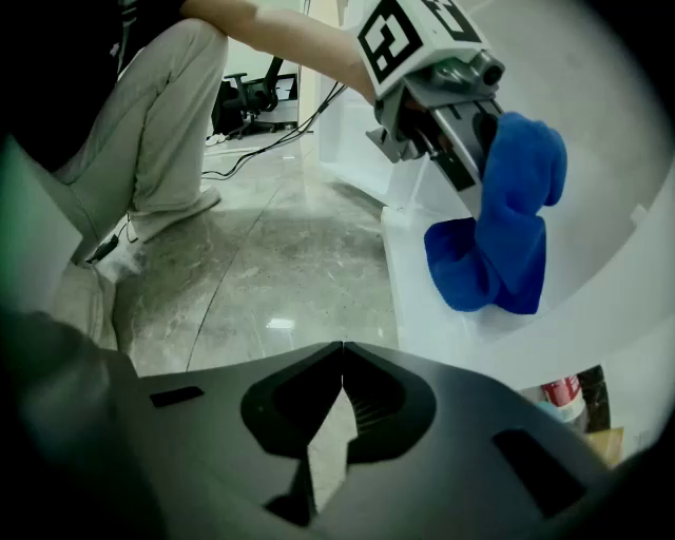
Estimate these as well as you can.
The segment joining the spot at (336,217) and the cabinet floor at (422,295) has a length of 243 mm.
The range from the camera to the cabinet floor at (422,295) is 168 mm.
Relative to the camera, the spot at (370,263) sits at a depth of 261 mm.
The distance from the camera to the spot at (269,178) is 490 mm.
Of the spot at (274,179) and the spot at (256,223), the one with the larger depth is the spot at (274,179).
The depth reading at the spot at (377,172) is 326 mm.
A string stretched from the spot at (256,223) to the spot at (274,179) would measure 264 mm.
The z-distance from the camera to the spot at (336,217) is 340 mm.
